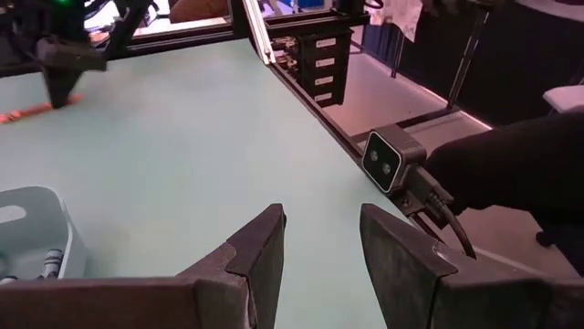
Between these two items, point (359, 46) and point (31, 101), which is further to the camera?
point (359, 46)

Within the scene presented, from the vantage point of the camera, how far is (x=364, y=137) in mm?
1872

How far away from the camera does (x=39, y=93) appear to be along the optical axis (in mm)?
409

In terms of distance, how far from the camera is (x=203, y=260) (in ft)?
0.216

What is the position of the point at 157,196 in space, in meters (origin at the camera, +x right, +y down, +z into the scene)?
(-0.127, 0.027, 0.273)

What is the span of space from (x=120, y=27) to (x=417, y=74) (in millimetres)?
2286

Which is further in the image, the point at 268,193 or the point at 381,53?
the point at 381,53

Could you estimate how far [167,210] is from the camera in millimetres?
259

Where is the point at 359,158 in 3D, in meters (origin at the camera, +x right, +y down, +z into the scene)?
(0.069, -0.009, 0.316)

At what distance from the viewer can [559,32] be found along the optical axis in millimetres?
1502

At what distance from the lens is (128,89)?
421mm

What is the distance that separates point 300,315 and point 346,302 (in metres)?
0.032

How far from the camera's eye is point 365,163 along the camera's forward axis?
0.286 metres

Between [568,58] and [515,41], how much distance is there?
27.5 cm

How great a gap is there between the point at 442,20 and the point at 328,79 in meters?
1.776

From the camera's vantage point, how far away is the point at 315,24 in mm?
605
